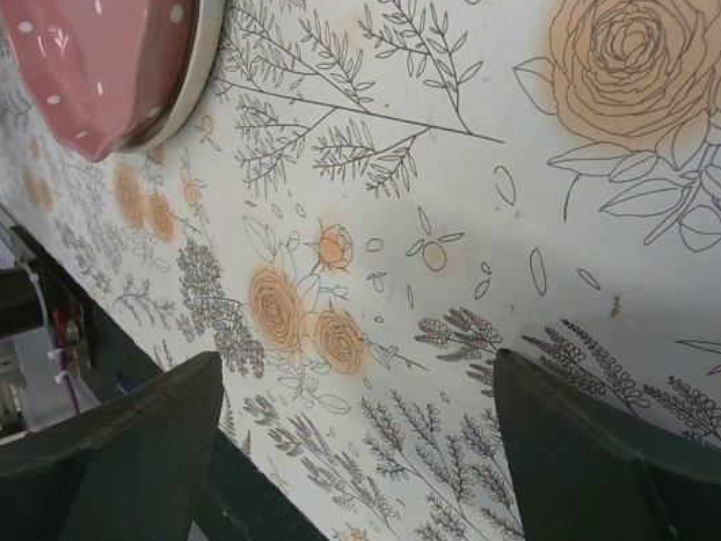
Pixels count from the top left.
**Question:** What's the distance to the point at 71,304 from the camera position?
[a] 0.460m [b] 0.805m [c] 1.409m [d] 0.263m
**Answer:** [a]

**Question:** How much further from the lens than the point at 117,448 is the point at 618,113?
[a] 0.020m [b] 0.034m
**Answer:** [b]

**Question:** Distance between the point at 117,448 and the point at 618,113 please
[a] 1.167m [b] 0.121m [c] 0.258m [d] 0.548m
**Answer:** [b]

**Question:** Who's closer to the camera, the point at 233,307 or the point at 701,255?
[a] the point at 233,307 [b] the point at 701,255
**Answer:** [b]

